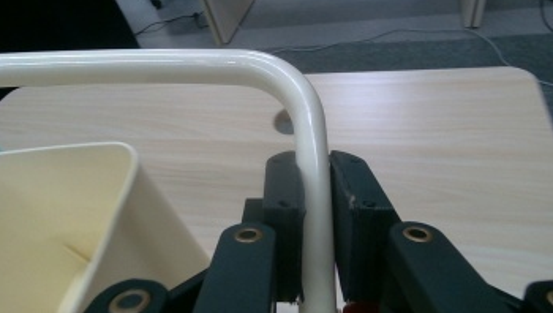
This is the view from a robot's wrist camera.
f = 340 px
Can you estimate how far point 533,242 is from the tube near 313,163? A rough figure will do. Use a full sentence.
The direct distance between the tube near 313,163 and point 533,242 works out to 245 millimetres.
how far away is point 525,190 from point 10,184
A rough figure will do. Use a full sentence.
Point 10,184 and point 525,190 are 395 millimetres apart.
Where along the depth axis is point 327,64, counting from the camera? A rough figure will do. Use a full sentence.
The distance from the camera to point 327,64 is 1519 millimetres.
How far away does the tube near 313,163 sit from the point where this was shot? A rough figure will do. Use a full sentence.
From the look of it, the tube near 313,163 is 96 millimetres from the camera.
